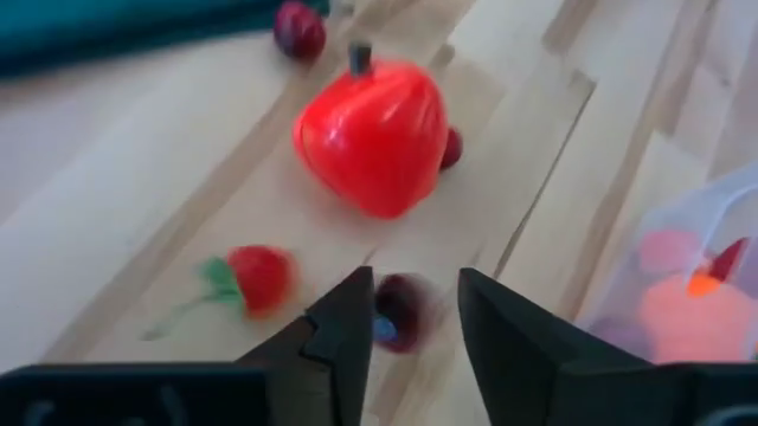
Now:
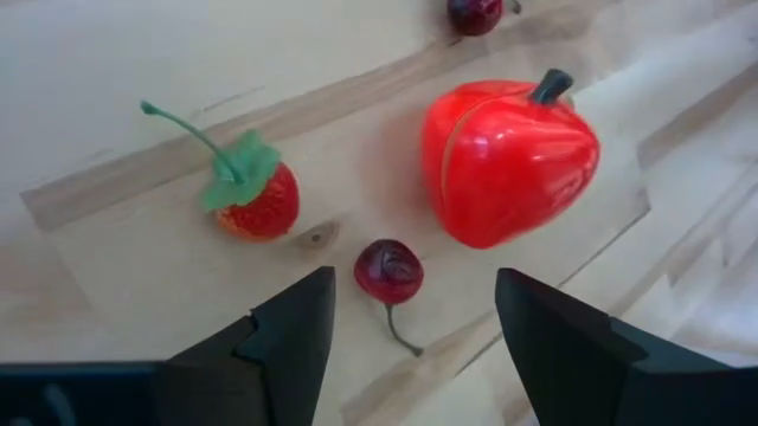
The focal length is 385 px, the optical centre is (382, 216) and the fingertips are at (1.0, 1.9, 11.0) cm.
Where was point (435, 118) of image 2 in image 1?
[300, 140]
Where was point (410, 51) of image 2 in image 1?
[274, 98]
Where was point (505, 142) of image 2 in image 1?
[346, 124]
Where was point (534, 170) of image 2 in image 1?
[390, 126]
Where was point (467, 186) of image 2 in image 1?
[354, 174]
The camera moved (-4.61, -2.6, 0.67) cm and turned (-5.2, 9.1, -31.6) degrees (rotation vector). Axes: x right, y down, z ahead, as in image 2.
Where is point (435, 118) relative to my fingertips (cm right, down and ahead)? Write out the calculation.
Match in image 1: (300, 140)
Lens distortion: small
With the camera's turn undone = (300, 140) rotated by (5.2, -9.1, 31.6) degrees = (300, 50)
Shift in x = 300 − 435 = -135 px
Pixels from centre = 300 − 382 = -82 px
Depth = (focal length × move right − pixels from centre × move ahead) / shift = (385 × (-4.61) − (-82) × 0.67) / (-135) = (-1774.85 − (-54.94)) / (-135) = -1719.91 / (-135) = 12.7 cm
Right of the camera = (x − centre x) × depth / focal length = (435 − 382) × 12.7 / 385 = 1.7 cm
Down from the camera = (y − centre y) × depth / focal length = (118 − 216) × 12.7 / 385 = -3.2 cm
From the fingertips = (right, down, depth) − fingertips = (1.7, -3.2, 12.7) − (1.0, 1.9, 11.0) = (0.7, -5.1, 1.7) cm
Between the fingers? no
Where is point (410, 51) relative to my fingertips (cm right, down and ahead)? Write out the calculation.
Match in image 1: (274, 98)
Lens distortion: small
With the camera's turn undone = (274, 98) rotated by (5.2, -9.1, 31.6) degrees = (299, -6)
Shift in x = 299 − 410 = -111 px
Pixels from centre = 299 − 382 = -83 px
Depth = (focal length × move right − pixels from centre × move ahead) / shift = (385 × (-4.61) − (-83) × 0.67) / (-111) = (-1774.85 − (-55.61)) / (-111) = -1719.24 / (-111) = 15.5 cm
Right of the camera = (x − centre x) × depth / focal length = (410 − 382) × 15.5 / 385 = 1.1 cm
Down from the camera = (y − centre y) × depth / focal length = (51 − 216) × 15.5 / 385 = -6.6 cm
From the fingertips = (right, down, depth) − fingertips = (1.1, -6.6, 15.5) − (1.0, 1.9, 11.0) = (0.1, -8.5, 4.5) cm
Between the fingers? no
